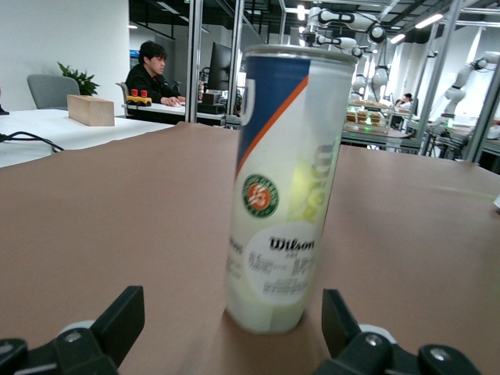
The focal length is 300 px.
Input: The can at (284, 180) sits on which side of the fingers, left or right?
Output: Right
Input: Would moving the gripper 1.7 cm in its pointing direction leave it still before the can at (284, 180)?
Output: Yes
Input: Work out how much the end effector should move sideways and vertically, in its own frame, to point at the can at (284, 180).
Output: 3.1 cm to the right / 6.6 cm up
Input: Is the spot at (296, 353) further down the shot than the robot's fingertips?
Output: Yes
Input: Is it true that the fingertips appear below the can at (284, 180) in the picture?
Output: Yes
